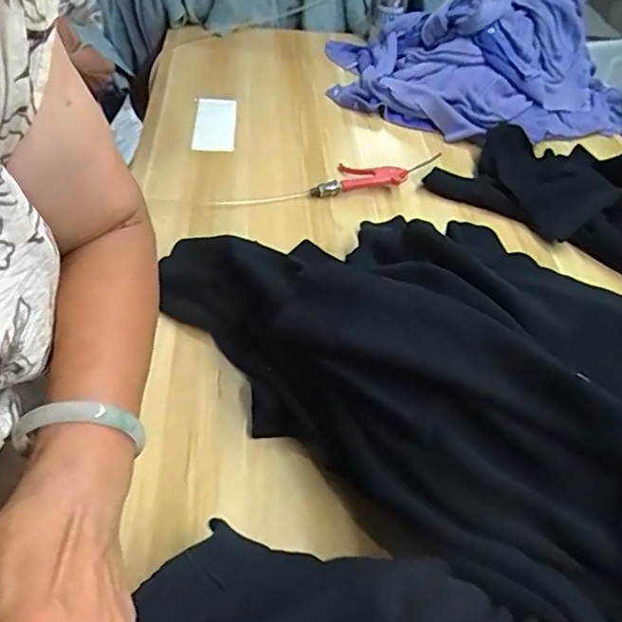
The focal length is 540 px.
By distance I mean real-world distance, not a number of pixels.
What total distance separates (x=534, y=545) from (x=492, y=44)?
0.960 meters

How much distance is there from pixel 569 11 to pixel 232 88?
2.255ft

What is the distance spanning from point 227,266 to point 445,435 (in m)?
0.338

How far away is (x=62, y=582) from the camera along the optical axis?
239mm

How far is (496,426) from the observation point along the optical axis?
464 millimetres

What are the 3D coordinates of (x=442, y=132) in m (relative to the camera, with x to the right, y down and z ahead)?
(0.255, -0.347, 1.039)

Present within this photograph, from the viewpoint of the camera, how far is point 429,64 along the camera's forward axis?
3.634 ft

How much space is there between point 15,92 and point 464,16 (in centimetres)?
105.6

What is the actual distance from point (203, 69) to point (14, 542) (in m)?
1.133

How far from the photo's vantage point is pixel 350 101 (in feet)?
3.626

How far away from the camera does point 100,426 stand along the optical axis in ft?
0.971

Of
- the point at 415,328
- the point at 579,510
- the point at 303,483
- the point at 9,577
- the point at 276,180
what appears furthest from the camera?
the point at 276,180

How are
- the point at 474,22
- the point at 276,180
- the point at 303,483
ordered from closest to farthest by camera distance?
the point at 303,483, the point at 276,180, the point at 474,22

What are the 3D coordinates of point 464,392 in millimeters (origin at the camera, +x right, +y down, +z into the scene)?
(136, 72, 473)

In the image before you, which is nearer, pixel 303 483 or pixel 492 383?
pixel 492 383

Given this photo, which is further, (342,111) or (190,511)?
(342,111)

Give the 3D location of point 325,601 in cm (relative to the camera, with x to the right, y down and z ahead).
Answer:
(0.9, 18.5, 33.8)

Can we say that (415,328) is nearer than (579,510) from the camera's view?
No

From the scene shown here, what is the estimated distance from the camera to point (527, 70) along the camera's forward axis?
1.054 meters

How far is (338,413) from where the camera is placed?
52.5 centimetres

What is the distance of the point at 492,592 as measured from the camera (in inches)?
16.38

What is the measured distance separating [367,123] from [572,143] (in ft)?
1.312

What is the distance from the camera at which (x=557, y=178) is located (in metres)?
0.926
